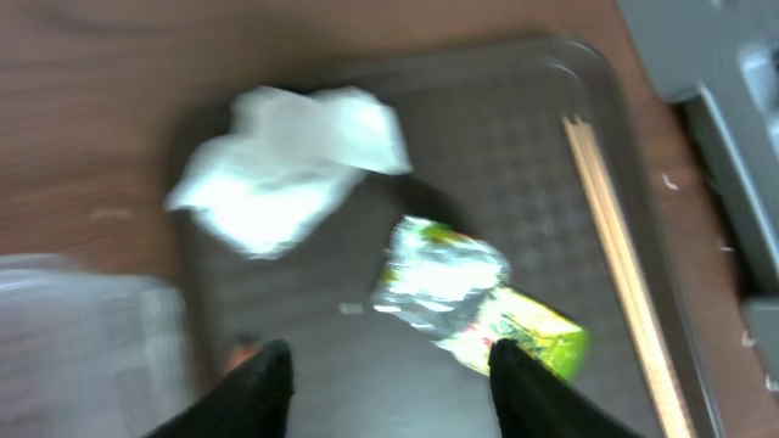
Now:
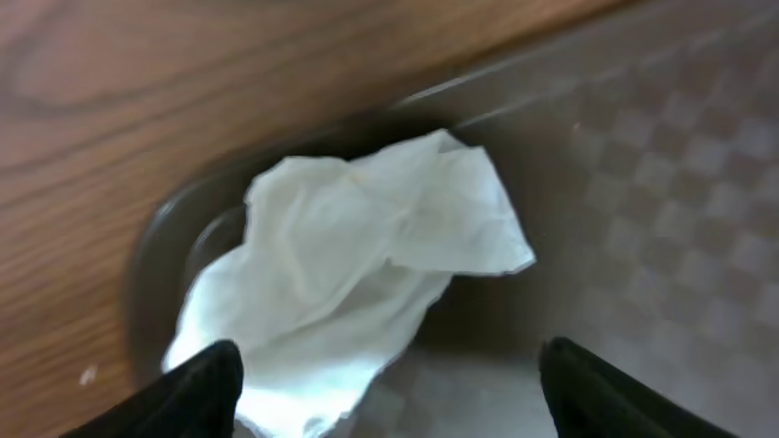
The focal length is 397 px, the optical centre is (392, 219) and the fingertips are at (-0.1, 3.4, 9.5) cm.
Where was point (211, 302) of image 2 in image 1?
[209, 161]
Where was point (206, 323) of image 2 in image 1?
[206, 171]
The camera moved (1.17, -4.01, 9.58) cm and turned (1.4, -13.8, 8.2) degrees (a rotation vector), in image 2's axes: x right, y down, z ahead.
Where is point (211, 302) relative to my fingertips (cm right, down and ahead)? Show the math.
Match in image 1: (209, 161)
Lens distortion: small
Corrected for the turn = (209, 161) rotated by (-1.4, 13.8, -8.2) degrees = (310, 193)
Disparity in y = 193 - 302 = -109 px
Pixels from centre = 193 - 219 = -26 px
Depth = (focal length × move down - pixels from centre × move ahead) / disparity = (397 × (-4.01) - (-26) × 9.58) / (-109) = (-1591.97 - (-249.08)) / (-109) = -1342.89 / (-109) = 12.3 cm
Right of the camera = (x - centre x) × depth / focal length = (211 - 392) × 12.3 / 397 = -5.6 cm
Down from the camera = (y - centre y) × depth / focal length = (302 - 219) × 12.3 / 397 = 2.6 cm
Offset = (right, down, depth) - fingertips = (-5.6, 2.6, 12.3) - (-0.1, 3.4, 9.5) = (-5.5, -0.8, 2.8) cm
Between the fingers? no
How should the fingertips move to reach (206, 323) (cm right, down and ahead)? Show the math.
Match in image 1: (206, 171)
Lens distortion: small
Corrected for the turn = (206, 171) rotated by (-1.4, 13.8, -8.2) degrees = (309, 203)
Disparity in y = 203 - 323 = -120 px
Pixels from centre = 203 - 219 = -16 px
Depth = (focal length × move down - pixels from centre × move ahead) / disparity = (397 × (-4.01) - (-16) × 9.58) / (-120) = (-1591.97 - (-153.28)) / (-120) = -1438.69 / (-120) = 12.0 cm
Right of the camera = (x - centre x) × depth / focal length = (206 - 392) × 12.0 / 397 = -5.6 cm
Down from the camera = (y - centre y) × depth / focal length = (323 - 219) × 12.0 / 397 = 3.1 cm
Offset = (right, down, depth) - fingertips = (-5.6, 3.1, 12.0) - (-0.1, 3.4, 9.5) = (-5.5, -0.3, 2.5) cm
Between the fingers? no
